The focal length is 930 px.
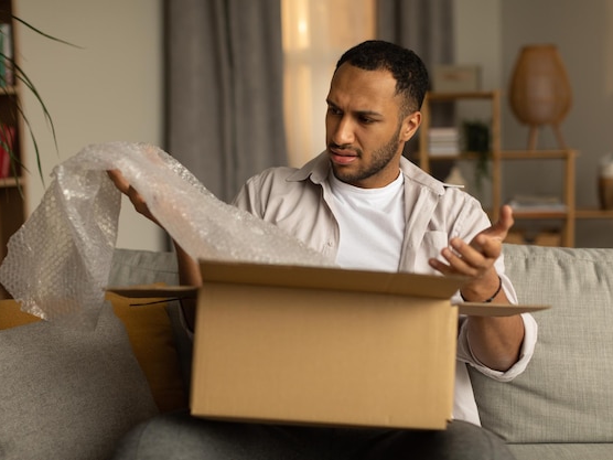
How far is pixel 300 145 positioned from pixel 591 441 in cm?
323

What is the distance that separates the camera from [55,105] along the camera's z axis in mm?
4107

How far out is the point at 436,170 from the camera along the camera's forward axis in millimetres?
5238

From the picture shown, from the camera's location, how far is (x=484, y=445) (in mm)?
1372

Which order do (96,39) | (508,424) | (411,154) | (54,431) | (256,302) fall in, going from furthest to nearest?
(411,154) → (96,39) → (508,424) → (54,431) → (256,302)

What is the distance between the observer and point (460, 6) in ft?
17.5

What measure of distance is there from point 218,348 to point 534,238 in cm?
374

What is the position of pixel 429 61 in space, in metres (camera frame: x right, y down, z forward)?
(0.67, -0.92, 5.08)

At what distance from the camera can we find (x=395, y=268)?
186 centimetres

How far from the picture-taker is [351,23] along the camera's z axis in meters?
5.10

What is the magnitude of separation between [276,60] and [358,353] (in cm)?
353

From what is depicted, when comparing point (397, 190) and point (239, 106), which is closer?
point (397, 190)

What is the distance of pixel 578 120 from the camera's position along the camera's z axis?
4979 millimetres

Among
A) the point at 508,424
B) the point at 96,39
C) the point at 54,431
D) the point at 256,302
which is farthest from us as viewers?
the point at 96,39

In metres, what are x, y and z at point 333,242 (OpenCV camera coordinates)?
(0.05, 0.02, 1.88)

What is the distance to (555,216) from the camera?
459 cm

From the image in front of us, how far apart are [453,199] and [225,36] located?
2.88m

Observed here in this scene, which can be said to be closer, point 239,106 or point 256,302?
point 256,302

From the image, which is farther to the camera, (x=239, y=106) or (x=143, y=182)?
(x=239, y=106)

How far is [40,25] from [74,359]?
8.66ft

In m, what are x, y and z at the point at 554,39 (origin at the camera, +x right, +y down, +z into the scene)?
(1.35, -1.04, 5.08)

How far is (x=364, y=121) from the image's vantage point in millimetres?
1903

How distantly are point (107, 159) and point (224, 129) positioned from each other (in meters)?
3.18
